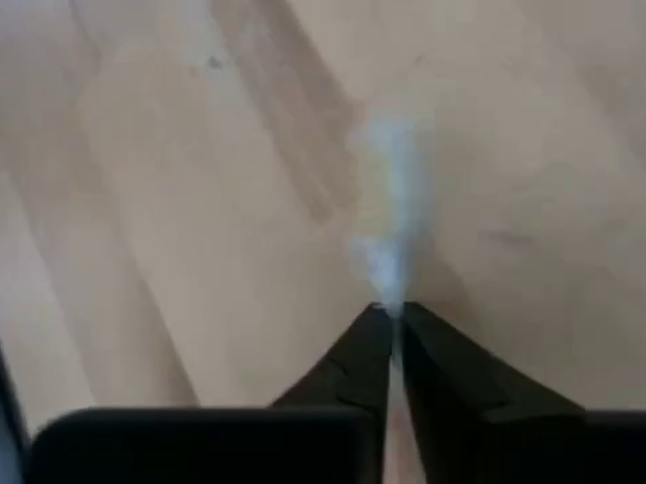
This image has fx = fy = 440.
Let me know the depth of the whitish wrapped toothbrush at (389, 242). 112 millimetres.
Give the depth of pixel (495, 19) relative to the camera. 100 millimetres.
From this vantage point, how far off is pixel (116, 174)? 161 millimetres.
